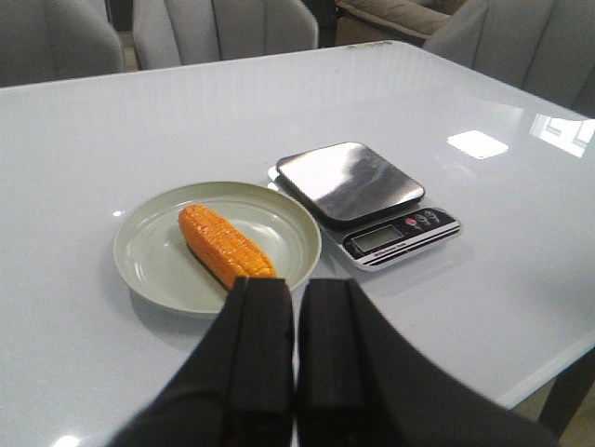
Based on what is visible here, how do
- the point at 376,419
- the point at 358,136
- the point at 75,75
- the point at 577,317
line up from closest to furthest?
the point at 376,419
the point at 577,317
the point at 358,136
the point at 75,75

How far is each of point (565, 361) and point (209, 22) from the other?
111.1 centimetres

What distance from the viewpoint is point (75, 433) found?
0.317m

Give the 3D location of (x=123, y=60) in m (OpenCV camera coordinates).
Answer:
(-0.388, -0.316, 1.018)

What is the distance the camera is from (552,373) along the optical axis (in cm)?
38.3

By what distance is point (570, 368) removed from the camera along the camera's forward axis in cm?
40.2

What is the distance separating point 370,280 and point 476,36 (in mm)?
890

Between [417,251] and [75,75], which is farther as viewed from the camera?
[75,75]

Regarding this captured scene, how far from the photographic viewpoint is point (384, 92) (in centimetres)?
86.6

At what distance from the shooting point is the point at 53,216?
1.653 feet

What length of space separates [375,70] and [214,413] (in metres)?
0.967

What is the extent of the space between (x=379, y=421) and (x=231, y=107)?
738mm

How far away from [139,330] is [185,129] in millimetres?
376

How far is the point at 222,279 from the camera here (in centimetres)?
41.3

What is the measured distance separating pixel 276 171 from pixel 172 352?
0.835 ft

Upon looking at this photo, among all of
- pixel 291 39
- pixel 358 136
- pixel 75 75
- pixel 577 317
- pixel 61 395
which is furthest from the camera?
pixel 291 39

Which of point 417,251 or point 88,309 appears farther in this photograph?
point 417,251

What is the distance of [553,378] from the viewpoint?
0.385 meters

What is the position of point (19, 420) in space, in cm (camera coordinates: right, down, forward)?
(-19.5, 15.2, 32.1)

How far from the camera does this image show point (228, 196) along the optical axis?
0.528 m

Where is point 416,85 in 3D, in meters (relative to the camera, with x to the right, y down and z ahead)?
(0.234, -0.233, 0.910)

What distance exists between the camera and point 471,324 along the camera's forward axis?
0.419 m

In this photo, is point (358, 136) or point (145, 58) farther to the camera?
point (145, 58)
